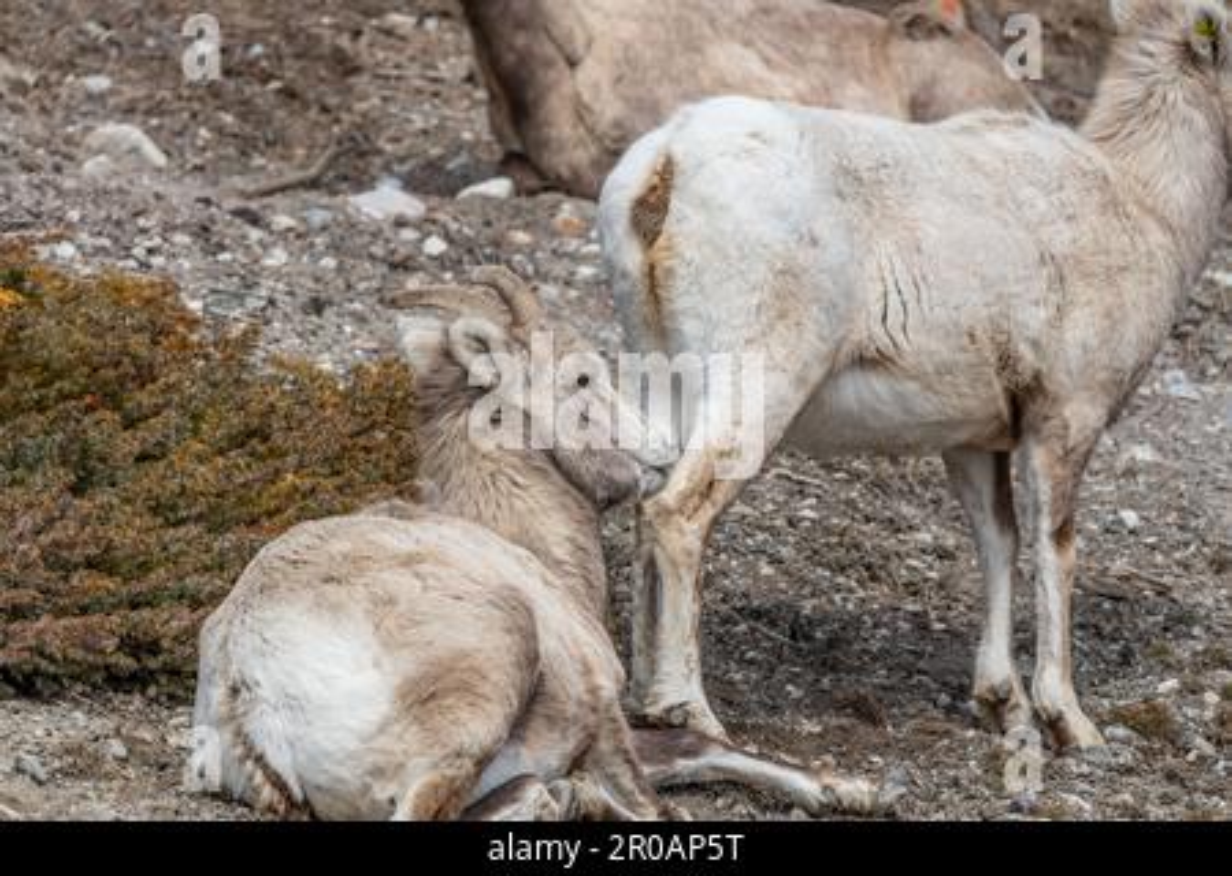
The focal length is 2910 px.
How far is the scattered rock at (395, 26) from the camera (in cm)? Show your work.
Edge pixels: (378, 20), (416, 28)
Real size ≈ 21.9 cm
Size in pixels = √((416 - 378)² + (28 - 20)²) = 39 px
Depth = focal length · real size / size in pixels = 2910 · 21.9 / 39 = 1634.1 cm
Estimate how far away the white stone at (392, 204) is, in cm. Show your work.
Edge pixels: (349, 206), (425, 203)
Real size ≈ 34.3 cm
Size in pixels = √((425 - 349)² + (206 - 203)²) = 76 px
Depth = focal length · real size / size in pixels = 2910 · 34.3 / 76 = 1313.3 cm
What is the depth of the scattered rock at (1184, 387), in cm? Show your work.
Edge pixels: (1166, 371), (1197, 401)
Real size ≈ 19.5 cm
Size in pixels = √((1197 - 1166)² + (401 - 371)²) = 43 px
Depth = focal length · real size / size in pixels = 2910 · 19.5 / 43 = 1319.7 cm
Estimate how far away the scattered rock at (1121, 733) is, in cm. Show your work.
Edge pixels: (1103, 733), (1140, 737)
Real size ≈ 11.5 cm
Size in pixels = √((1140 - 1103)² + (737 - 733)²) = 37 px
Depth = focal length · real size / size in pixels = 2910 · 11.5 / 37 = 904.5 cm
